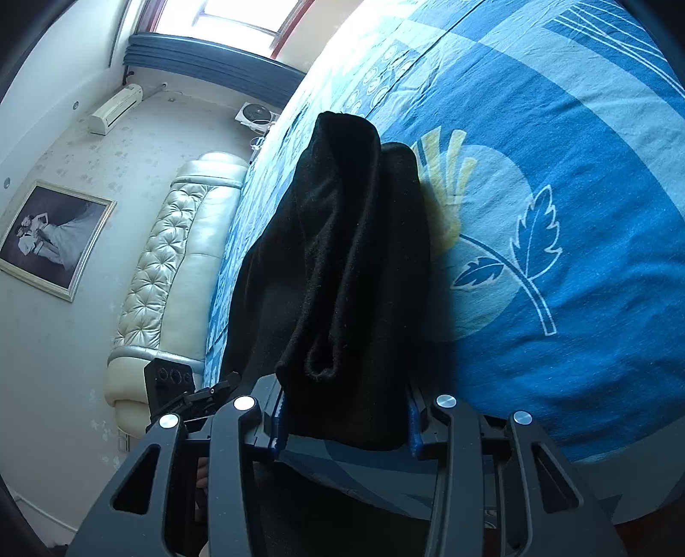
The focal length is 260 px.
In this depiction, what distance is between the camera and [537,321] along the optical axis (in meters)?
0.07

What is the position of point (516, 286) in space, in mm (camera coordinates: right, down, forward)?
(64, 0, 83)

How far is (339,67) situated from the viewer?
18.00 inches

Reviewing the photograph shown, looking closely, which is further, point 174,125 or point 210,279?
point 174,125

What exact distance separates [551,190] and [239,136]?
298.2cm

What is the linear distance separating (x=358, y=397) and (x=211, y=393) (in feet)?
0.77

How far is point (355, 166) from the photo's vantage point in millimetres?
122

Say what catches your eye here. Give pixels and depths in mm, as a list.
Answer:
- sheet (556, 214): 71 mm
- cream tufted headboard (171, 266): 1263 mm

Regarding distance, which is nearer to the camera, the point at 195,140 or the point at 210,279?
the point at 210,279

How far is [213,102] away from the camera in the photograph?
2294 mm

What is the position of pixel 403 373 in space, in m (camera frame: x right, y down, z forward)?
(0.022, 0.032, 0.092)

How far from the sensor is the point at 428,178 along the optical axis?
140 millimetres

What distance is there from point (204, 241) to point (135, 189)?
3.271 ft

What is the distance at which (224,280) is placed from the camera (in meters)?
1.14

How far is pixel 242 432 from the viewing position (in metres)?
0.07

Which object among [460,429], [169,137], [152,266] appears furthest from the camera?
[169,137]

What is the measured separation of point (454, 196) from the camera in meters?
0.12
